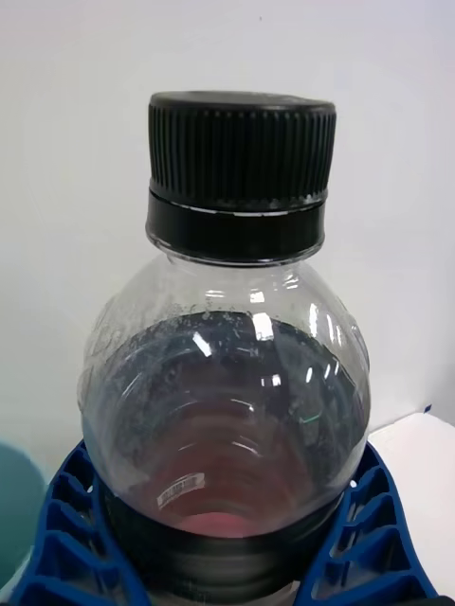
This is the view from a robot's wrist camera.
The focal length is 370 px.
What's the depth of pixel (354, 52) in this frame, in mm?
403 millimetres
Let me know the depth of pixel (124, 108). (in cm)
29.7 centimetres
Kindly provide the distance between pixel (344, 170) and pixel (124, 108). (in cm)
27.8 centimetres
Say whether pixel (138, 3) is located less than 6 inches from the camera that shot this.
nope
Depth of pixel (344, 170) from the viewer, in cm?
45.6 centimetres
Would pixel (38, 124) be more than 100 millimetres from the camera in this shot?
yep
